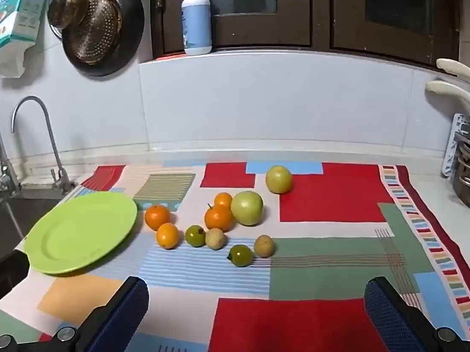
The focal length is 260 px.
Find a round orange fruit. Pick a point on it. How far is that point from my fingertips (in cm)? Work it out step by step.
Where the fingertips would meet: pixel (258, 272), depth ≈ 12.9 cm
Round orange fruit: pixel (166, 234), depth ≈ 33.7 cm
Forward = object depth - fingertip depth = 33.7 - 12.9 = 20.8 cm
Right of the fingertips ≈ -12.2 cm
Down from the fingertips ≈ 1.0 cm
Distance = √(forward² + right² + down²) = √(20.8² + (-12.2)² + 1.0²) = 24.1 cm
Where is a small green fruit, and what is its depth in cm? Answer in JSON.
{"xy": [194, 236], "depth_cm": 34.2}
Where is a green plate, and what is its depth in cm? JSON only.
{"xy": [86, 226], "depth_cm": 37.9}
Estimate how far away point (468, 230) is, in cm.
35.8
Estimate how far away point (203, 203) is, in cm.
45.0
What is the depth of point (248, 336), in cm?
23.4
